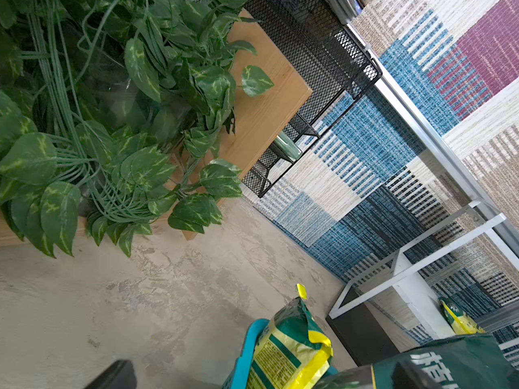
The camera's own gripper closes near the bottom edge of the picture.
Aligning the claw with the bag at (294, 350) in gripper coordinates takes 2.6 cm right and 13.6 cm down.
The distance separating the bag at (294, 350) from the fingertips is 18.3 cm.
